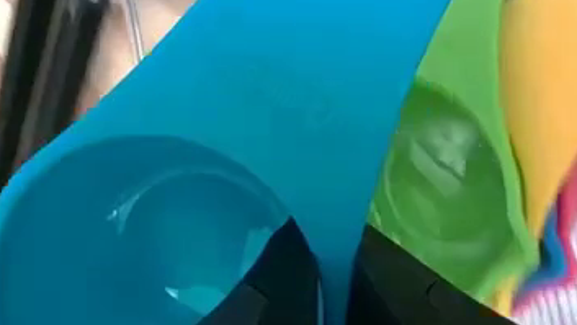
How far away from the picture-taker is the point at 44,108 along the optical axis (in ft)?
1.199

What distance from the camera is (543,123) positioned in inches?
5.35

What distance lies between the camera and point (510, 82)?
0.453 feet

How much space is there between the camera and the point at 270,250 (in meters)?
0.087

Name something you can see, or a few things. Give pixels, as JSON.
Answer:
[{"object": "light blue cup", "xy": [237, 157]}]

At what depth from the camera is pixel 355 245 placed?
0.086 metres

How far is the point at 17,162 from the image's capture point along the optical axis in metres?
0.410

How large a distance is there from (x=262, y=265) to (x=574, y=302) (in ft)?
0.509

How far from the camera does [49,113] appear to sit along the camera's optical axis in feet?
1.190

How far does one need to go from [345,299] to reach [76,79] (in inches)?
12.49

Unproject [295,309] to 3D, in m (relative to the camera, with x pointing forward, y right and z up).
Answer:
(0.066, 0.001, -0.018)

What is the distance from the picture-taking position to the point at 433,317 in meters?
0.065

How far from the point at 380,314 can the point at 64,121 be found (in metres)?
0.348

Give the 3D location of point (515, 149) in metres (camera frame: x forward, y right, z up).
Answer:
(0.141, 0.060, 0.004)

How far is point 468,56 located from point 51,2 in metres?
0.306
